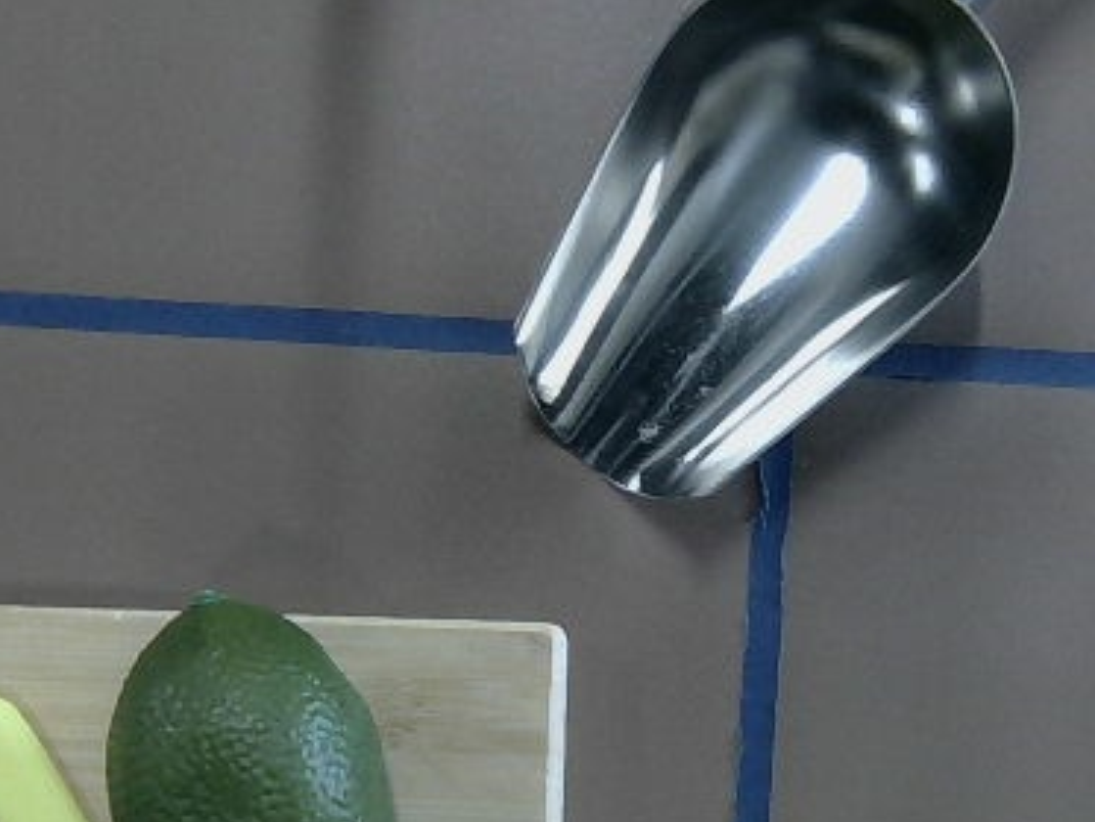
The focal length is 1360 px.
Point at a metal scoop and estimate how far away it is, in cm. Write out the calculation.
Pixel: (799, 177)
Opposite edges: (660, 57), (985, 239)
Apparent span = √((985 - 660)² + (239 - 57)²) = 372 px
Actual span ≈ 9.6 cm
Distance from the camera = focal length · actual span / apparent span = 1360 · 9.6 / 372 = 35.1 cm
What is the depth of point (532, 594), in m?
0.378
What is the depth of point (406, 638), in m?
0.365
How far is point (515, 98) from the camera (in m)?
0.390
